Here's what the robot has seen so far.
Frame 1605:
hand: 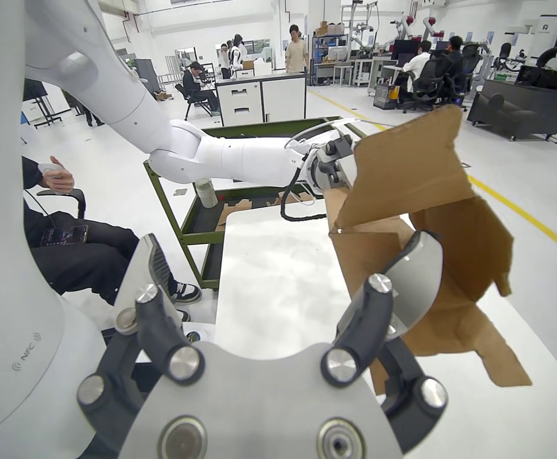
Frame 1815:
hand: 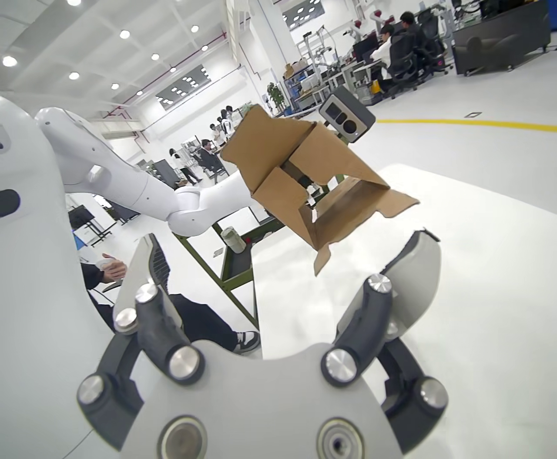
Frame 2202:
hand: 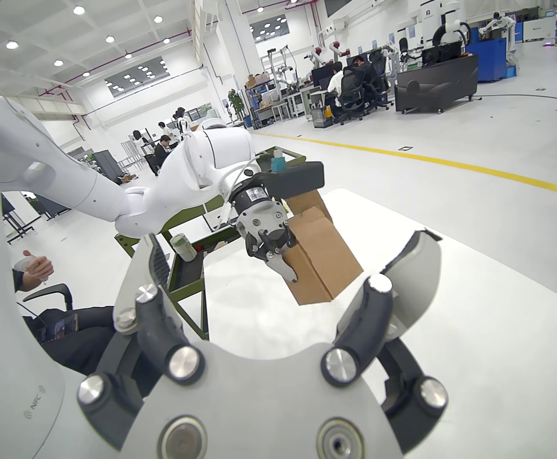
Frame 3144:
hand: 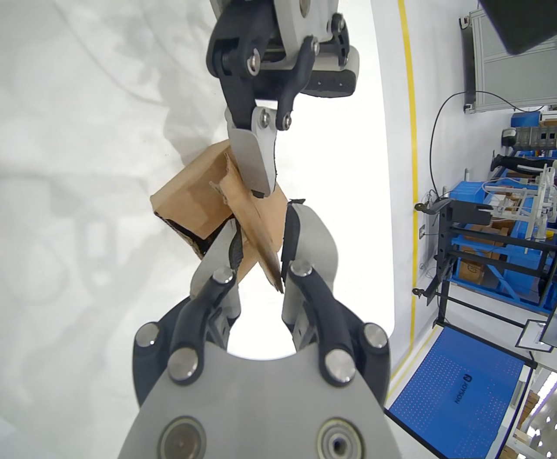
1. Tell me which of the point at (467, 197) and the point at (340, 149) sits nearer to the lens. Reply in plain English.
That would be the point at (340, 149).
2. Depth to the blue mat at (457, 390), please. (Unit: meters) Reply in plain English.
Looks like 2.18m.
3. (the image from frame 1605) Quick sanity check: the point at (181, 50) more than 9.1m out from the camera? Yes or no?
no
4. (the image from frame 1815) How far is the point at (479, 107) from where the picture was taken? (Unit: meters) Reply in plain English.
Looks like 1.95m.
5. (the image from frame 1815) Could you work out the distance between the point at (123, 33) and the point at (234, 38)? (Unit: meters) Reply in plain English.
Roughly 2.71m.
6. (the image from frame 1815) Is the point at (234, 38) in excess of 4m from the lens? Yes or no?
yes
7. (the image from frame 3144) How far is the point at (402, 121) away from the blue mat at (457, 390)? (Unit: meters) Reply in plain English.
approx 3.04m
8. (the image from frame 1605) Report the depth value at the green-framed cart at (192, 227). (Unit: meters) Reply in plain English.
0.91m, roughly.
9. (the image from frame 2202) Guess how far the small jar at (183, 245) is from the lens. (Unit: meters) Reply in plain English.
1.01m from the camera.
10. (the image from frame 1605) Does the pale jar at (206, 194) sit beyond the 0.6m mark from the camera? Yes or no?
yes
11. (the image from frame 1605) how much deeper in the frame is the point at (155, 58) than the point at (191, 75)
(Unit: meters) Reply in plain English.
The gap is 1.29m.
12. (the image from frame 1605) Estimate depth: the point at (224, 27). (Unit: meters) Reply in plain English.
4.81m, roughly.
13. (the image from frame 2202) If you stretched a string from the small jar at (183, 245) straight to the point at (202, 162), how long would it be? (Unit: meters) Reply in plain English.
Looks like 0.77m.
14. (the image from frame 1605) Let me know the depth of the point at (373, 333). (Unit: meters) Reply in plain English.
It's roughly 0.07m from the lens.
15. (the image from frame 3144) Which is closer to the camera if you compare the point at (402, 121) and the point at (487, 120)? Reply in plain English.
The point at (402, 121) sits closer.
